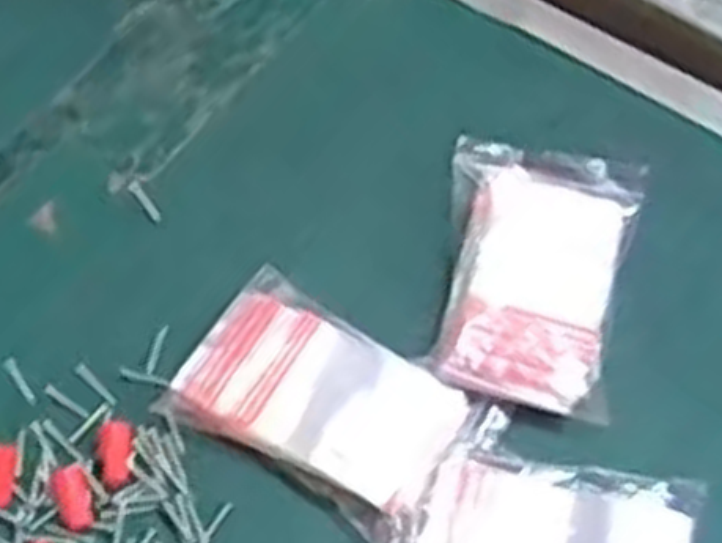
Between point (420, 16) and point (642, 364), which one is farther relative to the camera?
point (420, 16)

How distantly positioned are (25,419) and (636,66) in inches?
11.66

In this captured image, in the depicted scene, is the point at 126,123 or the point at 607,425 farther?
the point at 126,123

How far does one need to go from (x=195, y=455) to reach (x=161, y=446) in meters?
0.01

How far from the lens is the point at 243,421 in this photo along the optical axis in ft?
1.48

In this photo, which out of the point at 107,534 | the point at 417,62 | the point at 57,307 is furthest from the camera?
the point at 417,62

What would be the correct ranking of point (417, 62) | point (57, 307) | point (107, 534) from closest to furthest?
point (107, 534) → point (57, 307) → point (417, 62)

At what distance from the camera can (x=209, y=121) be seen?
541 mm

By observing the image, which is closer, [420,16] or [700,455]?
[700,455]

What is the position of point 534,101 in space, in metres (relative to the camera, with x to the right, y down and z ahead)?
(0.076, -0.075, 0.546)

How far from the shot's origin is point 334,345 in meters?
0.46

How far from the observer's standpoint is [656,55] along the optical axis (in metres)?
0.54

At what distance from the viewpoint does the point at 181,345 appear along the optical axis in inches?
19.12

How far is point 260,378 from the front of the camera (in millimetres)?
460

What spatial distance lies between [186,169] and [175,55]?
0.06m

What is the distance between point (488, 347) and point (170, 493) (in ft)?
0.42

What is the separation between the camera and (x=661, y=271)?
49.3cm

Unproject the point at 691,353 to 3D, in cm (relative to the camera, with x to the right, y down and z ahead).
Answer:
(12.8, 3.2, 47.4)

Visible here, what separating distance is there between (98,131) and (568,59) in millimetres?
207

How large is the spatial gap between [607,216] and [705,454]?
0.11m

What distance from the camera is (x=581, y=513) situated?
0.43 m

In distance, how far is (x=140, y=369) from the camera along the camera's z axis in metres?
0.48

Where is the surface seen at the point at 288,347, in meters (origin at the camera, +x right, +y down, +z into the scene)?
(-0.027, 0.029, 0.465)
